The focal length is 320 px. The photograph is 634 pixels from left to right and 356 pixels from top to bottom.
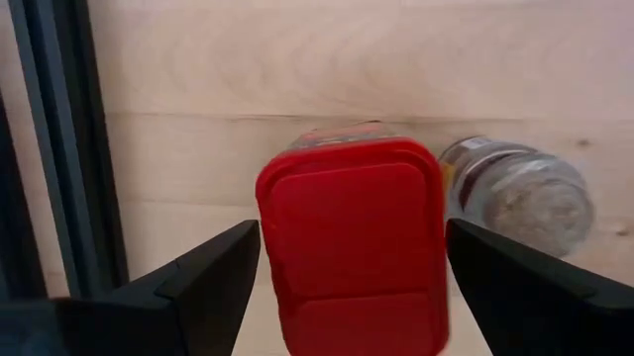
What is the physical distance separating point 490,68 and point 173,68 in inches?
5.74

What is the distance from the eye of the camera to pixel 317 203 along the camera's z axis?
76mm

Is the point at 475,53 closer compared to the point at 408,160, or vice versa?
the point at 408,160

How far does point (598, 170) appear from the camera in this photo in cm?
14.7

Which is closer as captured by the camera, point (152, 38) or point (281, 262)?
point (281, 262)

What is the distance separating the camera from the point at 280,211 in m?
0.077

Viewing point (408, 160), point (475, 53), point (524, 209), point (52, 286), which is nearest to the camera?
point (408, 160)

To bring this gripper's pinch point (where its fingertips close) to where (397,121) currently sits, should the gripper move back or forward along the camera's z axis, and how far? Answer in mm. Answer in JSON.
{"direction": "forward", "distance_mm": 40}

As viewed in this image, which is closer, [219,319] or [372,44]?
[219,319]

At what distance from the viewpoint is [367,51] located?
143 mm

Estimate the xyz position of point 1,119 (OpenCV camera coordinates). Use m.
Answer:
(-0.163, -0.032, 0.163)

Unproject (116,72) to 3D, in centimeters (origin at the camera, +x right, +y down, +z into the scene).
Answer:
(-10.0, -5.3, 15.6)

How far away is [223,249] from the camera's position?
0.080m

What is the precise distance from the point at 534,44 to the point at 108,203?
21.6cm

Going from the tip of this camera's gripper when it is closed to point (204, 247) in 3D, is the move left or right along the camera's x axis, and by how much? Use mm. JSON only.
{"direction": "left", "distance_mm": 39}

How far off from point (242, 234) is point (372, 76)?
95mm

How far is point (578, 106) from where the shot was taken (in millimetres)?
140

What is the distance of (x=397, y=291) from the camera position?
8.1 cm

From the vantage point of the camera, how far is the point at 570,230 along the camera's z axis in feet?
0.317

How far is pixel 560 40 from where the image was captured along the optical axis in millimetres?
134

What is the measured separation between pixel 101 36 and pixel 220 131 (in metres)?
0.072

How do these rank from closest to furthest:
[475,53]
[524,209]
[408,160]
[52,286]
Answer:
[408,160] < [524,209] < [475,53] < [52,286]

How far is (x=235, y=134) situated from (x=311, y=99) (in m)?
0.042

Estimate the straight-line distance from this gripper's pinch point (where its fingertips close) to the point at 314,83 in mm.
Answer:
76

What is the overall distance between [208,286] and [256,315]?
12.8cm

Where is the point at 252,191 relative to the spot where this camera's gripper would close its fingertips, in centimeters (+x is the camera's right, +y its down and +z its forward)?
(-4.5, -1.4, 5.6)

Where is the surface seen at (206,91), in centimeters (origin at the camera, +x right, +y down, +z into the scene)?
(-5.5, -4.3, 15.4)
